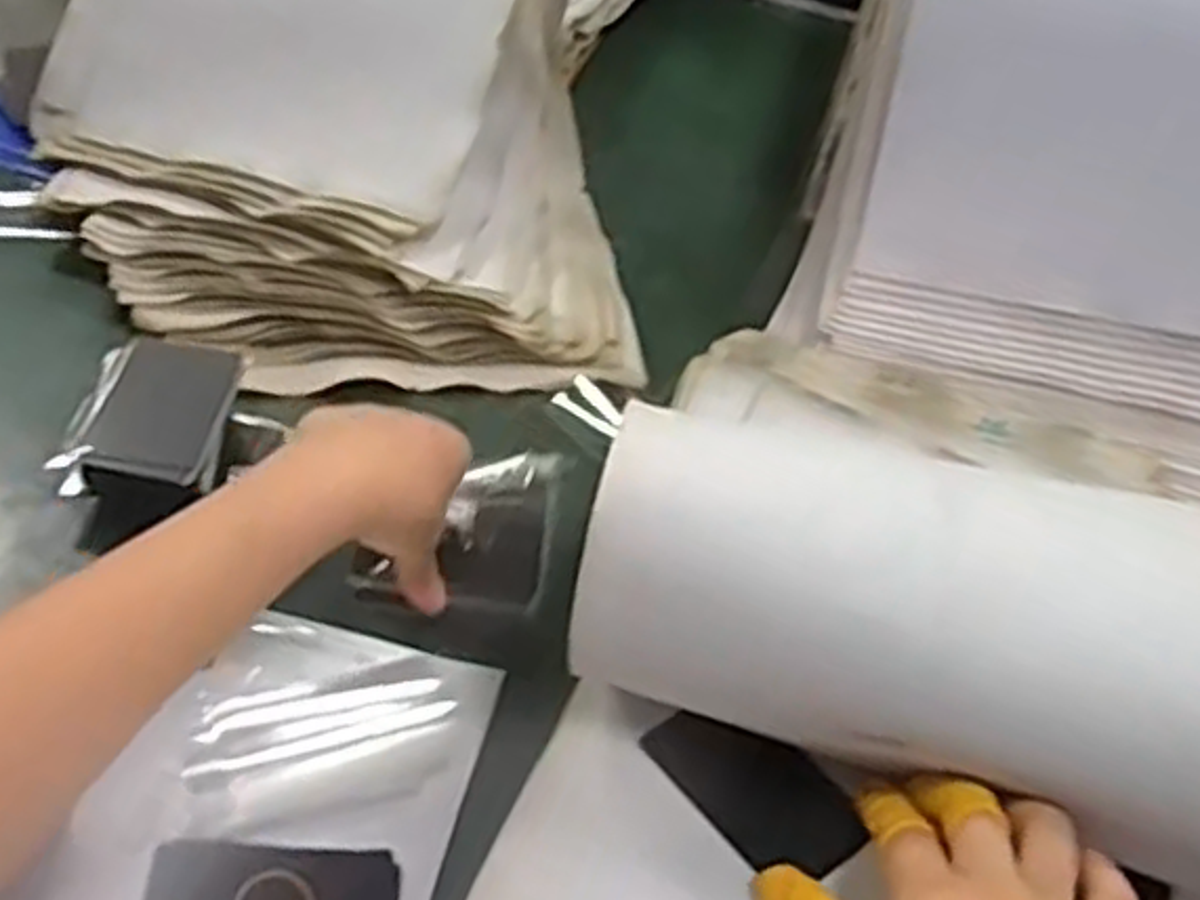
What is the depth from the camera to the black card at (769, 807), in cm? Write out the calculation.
Opposite edges: (676, 713), (828, 878)
True size parallel to the image plane ≈ 8.7 cm
Apparent size = √((828 − 676)² + (878 − 713)²) = 224 px
Focal length ≈ 1240 px
Depth = focal length × true size / apparent size = 1240 × 8.7 / 224 = 48.2 cm
